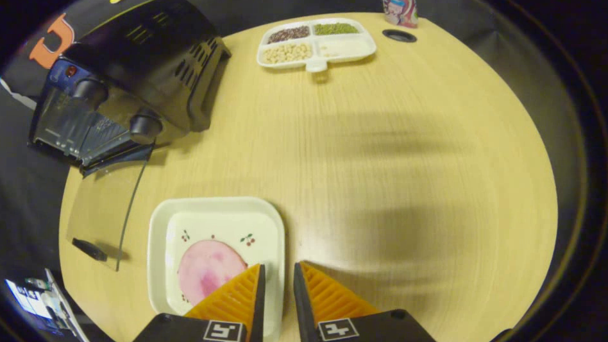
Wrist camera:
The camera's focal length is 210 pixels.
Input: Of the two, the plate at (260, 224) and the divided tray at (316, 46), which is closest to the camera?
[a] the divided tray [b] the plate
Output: [b]
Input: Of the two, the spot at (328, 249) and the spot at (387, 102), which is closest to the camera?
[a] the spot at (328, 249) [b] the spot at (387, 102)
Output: [a]
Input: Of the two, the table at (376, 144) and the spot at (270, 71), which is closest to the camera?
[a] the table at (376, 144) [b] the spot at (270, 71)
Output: [a]
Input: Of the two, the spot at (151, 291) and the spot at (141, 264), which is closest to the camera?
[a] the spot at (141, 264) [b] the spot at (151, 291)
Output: [b]
